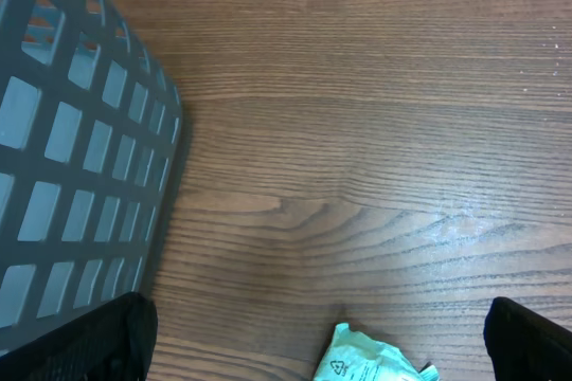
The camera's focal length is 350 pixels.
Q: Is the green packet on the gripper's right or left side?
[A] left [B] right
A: B
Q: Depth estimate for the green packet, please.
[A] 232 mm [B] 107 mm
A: A
